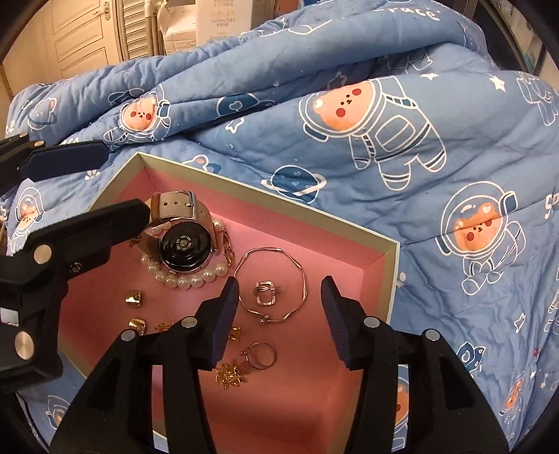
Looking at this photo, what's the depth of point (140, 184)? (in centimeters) About 15.0 cm.
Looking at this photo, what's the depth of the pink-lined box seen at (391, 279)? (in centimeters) About 10.8 cm.
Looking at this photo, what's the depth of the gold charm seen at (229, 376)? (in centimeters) About 10.8 cm.
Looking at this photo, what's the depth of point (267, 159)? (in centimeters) About 18.7 cm.
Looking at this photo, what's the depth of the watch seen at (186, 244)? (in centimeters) About 13.9 cm.
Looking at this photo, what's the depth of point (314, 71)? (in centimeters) About 14.9 cm.
